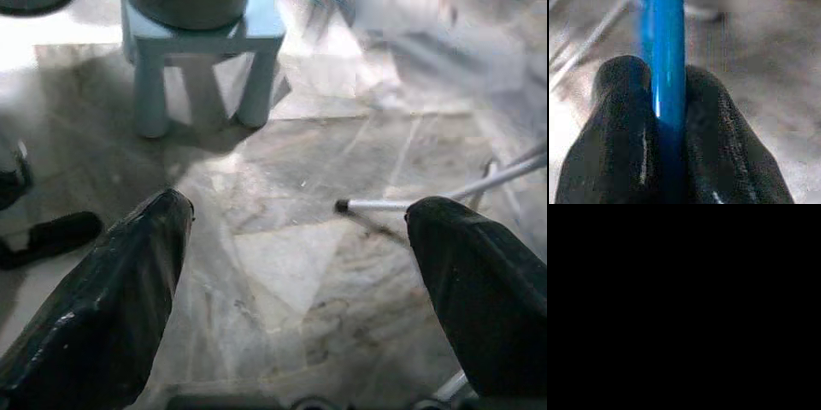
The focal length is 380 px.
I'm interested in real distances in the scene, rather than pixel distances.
spatial distance the point at (708, 158) to the point at (662, 163): 9 millimetres
the point at (791, 15) z-depth: 927 millimetres
3D distance between the point at (794, 94) and the point at (744, 11): 249 millimetres
distance camera to the point at (744, 11): 964 millimetres
